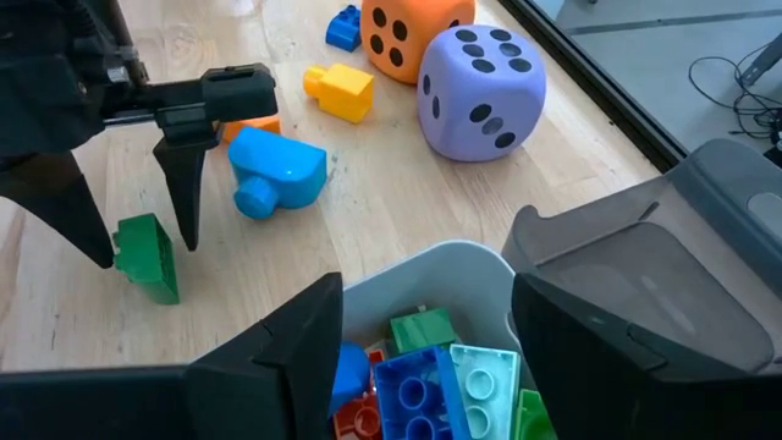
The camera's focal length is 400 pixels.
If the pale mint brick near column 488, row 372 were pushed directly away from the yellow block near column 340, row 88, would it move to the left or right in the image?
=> right
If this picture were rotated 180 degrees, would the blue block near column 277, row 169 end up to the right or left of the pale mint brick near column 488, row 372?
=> right
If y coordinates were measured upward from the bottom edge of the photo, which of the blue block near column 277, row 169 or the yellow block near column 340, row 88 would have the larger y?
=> the yellow block
